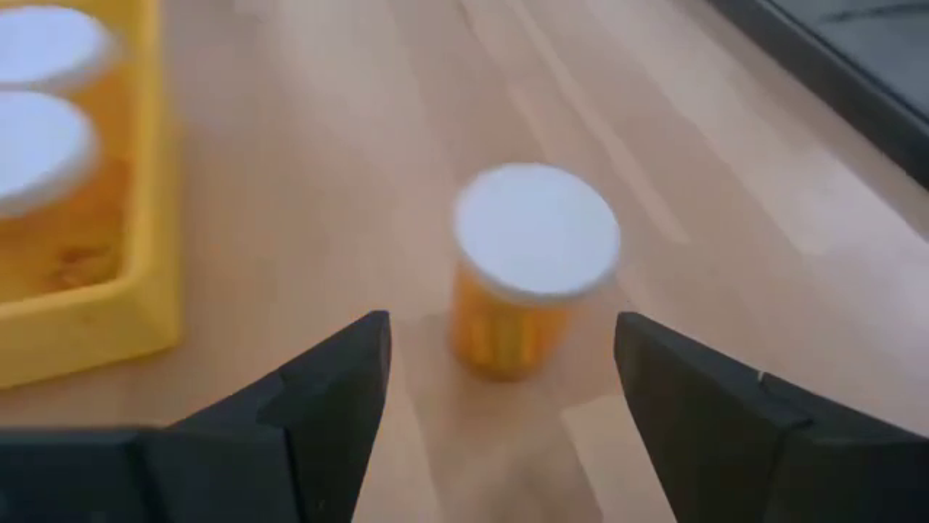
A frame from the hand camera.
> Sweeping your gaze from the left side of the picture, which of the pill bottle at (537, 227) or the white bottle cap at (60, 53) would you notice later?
The pill bottle.
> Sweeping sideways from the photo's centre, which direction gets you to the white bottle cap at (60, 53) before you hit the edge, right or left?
Left.
